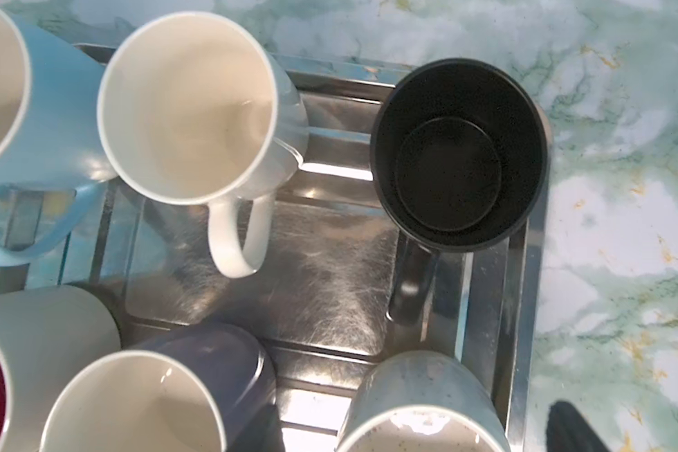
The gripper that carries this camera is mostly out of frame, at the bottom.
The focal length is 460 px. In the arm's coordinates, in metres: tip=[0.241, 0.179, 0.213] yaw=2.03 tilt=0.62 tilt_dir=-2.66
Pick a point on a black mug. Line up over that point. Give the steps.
Black mug: at (456, 132)
Spot straight below the gripper: (409, 302)
Offset right in the image ≈ 0.030 m
Offset up in the image ≈ 0.102 m
Image right, in the arm's axes = (cos(yaw), sin(yaw)) = (cos(2.03), sin(2.03)) = (-0.443, 0.896)
Image up, in the arm's axes = (-sin(yaw), cos(yaw)) = (-0.896, -0.443)
Move = offset right * image right + offset up * image up = 0.030 * (-0.443, 0.896) + 0.102 * (-0.896, -0.443) = (-0.105, -0.018) m
New position = tip + move = (0.241, 0.179) + (-0.105, -0.018) = (0.136, 0.161) m
Length of the move = sqrt((-0.105)^2 + (-0.018)^2) = 0.107 m
Already lined up (within 0.02 m)? 0.107 >= 0.02, so no
